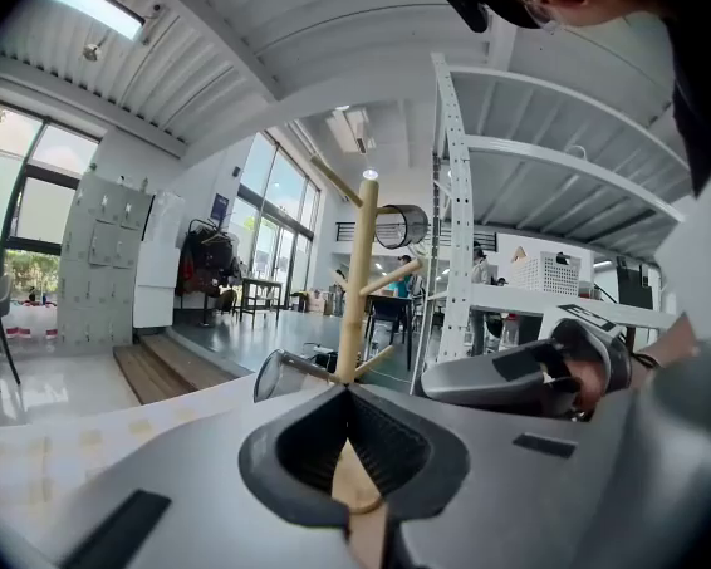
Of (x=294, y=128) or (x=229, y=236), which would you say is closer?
(x=229, y=236)

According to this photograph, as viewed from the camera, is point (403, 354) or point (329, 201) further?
point (329, 201)

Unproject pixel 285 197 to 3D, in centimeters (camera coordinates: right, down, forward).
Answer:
(-193.1, -246.3, 489.6)

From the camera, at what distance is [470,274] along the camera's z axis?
39.6 centimetres

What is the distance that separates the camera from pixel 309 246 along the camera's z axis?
631.9cm

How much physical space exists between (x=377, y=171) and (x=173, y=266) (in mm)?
6375

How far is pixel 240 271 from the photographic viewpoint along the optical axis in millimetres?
3019

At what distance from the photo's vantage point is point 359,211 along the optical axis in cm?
19.6

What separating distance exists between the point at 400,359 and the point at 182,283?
2967mm

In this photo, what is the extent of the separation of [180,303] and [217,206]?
1.743m

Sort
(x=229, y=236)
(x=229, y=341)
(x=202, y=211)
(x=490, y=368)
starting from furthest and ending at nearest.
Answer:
(x=229, y=236)
(x=202, y=211)
(x=229, y=341)
(x=490, y=368)

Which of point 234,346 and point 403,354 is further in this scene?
point 403,354

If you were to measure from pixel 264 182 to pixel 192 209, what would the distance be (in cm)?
221.8

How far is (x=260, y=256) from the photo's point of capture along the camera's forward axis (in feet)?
13.887

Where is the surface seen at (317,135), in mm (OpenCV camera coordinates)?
(-1017, -4228, 4517)

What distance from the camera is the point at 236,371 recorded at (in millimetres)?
1297

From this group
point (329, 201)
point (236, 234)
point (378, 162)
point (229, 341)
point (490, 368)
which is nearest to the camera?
point (490, 368)

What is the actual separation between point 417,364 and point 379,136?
593.2 cm

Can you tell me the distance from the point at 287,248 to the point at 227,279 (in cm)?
249.8

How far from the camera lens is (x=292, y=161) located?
4.883 m

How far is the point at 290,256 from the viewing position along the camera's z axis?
17.545ft

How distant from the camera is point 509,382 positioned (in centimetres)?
8.8

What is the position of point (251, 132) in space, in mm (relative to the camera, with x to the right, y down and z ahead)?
(-1130, -1729, 1635)
